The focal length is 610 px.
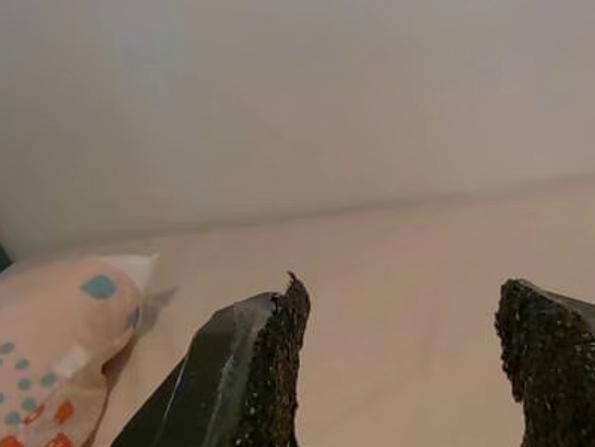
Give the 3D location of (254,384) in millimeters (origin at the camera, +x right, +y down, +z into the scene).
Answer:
(-5, 19, 71)

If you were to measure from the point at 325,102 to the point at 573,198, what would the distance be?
37.1 cm

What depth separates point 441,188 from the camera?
90.5 cm

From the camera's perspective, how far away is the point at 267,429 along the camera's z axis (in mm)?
74

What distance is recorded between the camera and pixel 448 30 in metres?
0.81

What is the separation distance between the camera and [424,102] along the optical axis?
0.85 m

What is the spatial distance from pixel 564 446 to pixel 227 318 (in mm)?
48

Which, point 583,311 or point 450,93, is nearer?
point 583,311

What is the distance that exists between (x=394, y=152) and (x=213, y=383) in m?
0.85

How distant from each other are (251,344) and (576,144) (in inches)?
33.71

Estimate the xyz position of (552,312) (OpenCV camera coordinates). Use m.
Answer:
(0.036, 0.013, 0.084)

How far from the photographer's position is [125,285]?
80.1 centimetres

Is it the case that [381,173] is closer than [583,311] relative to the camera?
No

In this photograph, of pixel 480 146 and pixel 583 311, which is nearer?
pixel 583 311

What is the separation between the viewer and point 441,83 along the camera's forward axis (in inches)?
32.79

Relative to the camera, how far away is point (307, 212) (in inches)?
39.01

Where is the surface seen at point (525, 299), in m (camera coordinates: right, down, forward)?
(0.037, 0.012, 0.096)

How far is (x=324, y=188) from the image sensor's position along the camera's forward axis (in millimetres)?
959

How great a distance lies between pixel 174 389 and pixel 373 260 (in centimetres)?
74.2

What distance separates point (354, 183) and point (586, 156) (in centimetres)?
33.8

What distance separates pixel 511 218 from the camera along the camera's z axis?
31.60 inches
